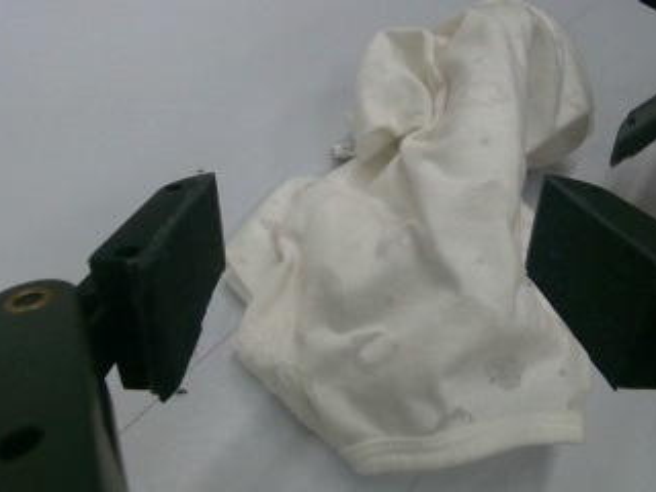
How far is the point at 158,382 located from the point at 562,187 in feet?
0.309

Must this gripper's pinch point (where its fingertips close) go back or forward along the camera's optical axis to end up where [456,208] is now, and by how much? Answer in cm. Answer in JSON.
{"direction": "forward", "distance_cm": 4.1}

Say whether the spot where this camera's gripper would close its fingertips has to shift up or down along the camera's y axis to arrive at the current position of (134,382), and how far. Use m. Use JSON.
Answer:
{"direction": "down", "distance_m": 0.030}

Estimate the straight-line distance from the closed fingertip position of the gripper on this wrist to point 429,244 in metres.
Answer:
0.046

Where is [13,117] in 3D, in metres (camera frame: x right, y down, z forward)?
(-0.157, -0.064, 0.228)

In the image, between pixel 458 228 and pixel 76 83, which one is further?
pixel 76 83

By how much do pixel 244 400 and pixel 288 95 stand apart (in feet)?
0.580

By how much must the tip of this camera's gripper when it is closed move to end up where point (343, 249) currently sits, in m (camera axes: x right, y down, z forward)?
(-0.004, 0.006, 0.057)

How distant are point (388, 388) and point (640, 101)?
318 millimetres

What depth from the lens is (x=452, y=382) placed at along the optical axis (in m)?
0.144

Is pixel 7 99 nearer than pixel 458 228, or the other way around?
pixel 458 228

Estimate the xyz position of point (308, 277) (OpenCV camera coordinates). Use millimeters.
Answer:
(-7, 12, 169)

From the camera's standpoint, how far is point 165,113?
24.4 centimetres

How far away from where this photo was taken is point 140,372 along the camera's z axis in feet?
0.274

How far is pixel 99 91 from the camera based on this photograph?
9.67 inches

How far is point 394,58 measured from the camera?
21.4 cm

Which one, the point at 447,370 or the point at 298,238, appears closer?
the point at 447,370

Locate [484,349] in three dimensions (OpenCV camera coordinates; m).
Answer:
(0.052, 0.034, 0.144)

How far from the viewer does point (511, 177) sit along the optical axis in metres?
0.150

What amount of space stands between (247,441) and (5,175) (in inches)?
6.46

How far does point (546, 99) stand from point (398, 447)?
7.05 inches

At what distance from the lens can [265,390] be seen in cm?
17.6

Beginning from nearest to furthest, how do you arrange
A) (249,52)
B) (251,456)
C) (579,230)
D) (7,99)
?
(579,230) < (251,456) < (7,99) < (249,52)

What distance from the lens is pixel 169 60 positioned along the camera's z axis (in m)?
0.266

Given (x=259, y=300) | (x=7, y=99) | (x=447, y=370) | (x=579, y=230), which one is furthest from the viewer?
(x=7, y=99)

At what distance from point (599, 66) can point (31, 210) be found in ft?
1.287

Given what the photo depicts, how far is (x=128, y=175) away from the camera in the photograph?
220 mm
